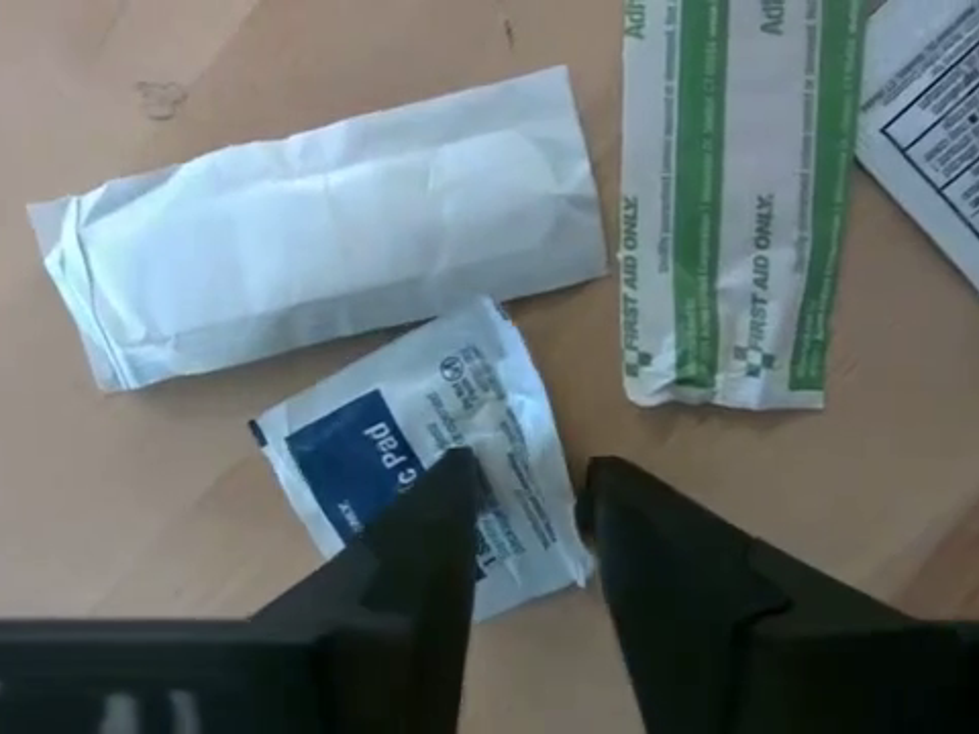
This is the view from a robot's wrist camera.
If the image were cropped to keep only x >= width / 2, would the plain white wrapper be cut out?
Yes
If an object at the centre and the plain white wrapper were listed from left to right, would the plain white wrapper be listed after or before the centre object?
Before
